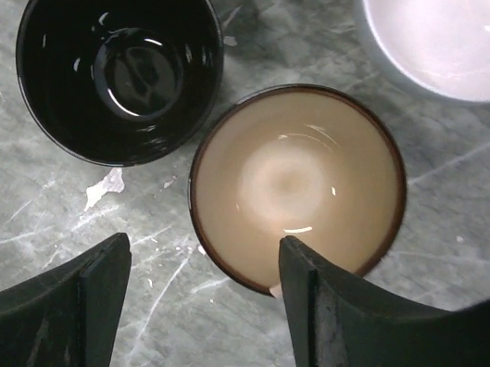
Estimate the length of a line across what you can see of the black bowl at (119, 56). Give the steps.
Physical span ≈ 11.1 cm
Edge pixels: (18, 71), (221, 71)
Span in the image = 221 - 18 = 203 px
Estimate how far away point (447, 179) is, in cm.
23.8
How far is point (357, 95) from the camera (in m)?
0.238
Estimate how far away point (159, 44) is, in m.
0.231
